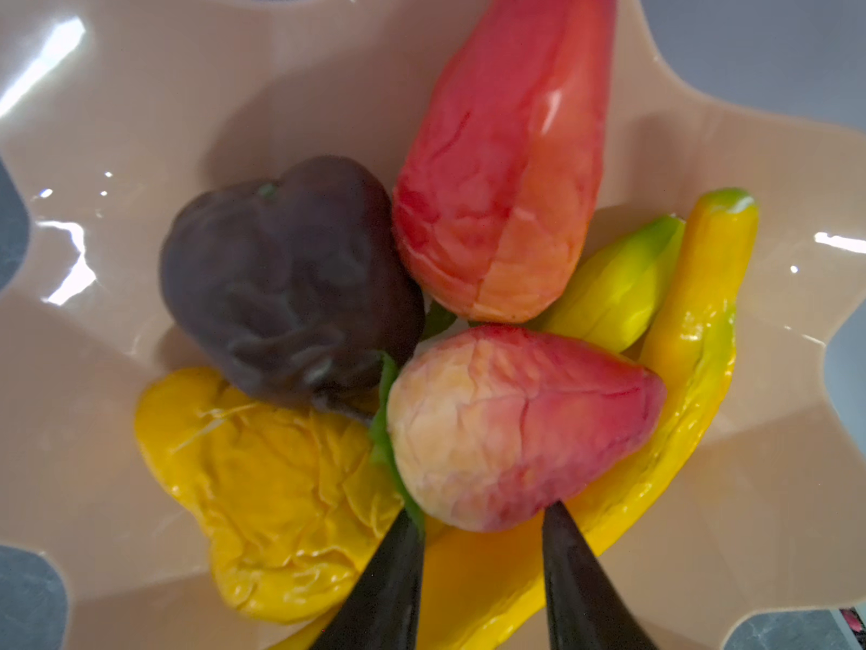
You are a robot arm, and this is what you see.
Increasing the gripper's distance from the dark brown fruit at (288, 283) requires a lateral move to the right.
Of the peach wavy-edged plate at (125, 169) and the red-and-cream strawberry at (518, 429), the object located farther from the end-effector's fingertips is the peach wavy-edged plate.
Moving the peach wavy-edged plate at (125, 169) over to the banana at (694, 348) requires a horizontal shift in the frame to the right.
The way the red-and-cream strawberry at (518, 429) must go, vertically in the frame, to land at the dark brown fruit at (288, 283) is up.
